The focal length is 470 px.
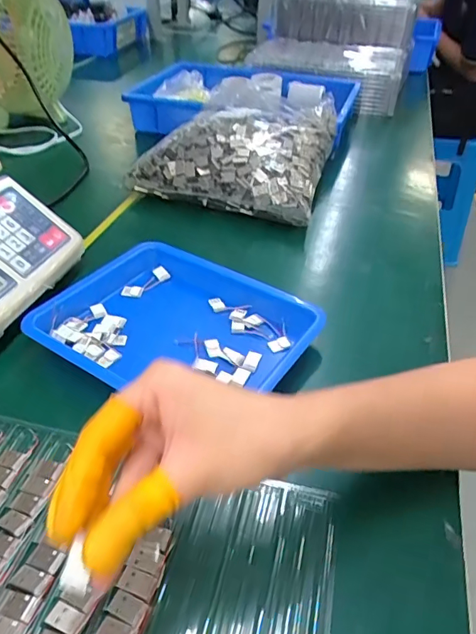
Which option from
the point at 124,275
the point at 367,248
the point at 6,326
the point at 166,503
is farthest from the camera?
the point at 367,248

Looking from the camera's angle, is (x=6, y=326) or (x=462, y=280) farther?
(x=462, y=280)

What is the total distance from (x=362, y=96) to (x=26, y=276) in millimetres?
684

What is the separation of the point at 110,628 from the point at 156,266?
0.321 m

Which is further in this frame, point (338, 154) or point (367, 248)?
point (338, 154)

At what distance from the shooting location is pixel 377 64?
33.61 inches

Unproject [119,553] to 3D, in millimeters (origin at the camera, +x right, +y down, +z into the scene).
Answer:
(-49, 97, 194)

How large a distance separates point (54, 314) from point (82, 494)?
9.52 inches

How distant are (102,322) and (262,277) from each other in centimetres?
23.4

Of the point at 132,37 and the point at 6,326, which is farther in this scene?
the point at 132,37

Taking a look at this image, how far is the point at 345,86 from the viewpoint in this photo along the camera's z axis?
0.818m

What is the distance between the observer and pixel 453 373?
0.308 meters

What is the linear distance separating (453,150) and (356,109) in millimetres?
996

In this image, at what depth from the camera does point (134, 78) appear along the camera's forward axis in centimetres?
128.2

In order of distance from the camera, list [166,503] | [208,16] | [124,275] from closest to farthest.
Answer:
[166,503] < [124,275] < [208,16]

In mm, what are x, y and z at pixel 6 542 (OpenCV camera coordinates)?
(-134, 131, 276)

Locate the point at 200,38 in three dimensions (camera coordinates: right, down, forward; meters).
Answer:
(-0.105, -0.768, 1.310)

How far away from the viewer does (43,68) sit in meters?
0.724

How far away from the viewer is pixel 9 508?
0.964 ft

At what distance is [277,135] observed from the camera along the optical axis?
56.7 centimetres

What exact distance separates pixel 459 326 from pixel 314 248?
1872 millimetres

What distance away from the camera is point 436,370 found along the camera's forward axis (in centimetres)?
31.0

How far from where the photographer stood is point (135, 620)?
249 millimetres
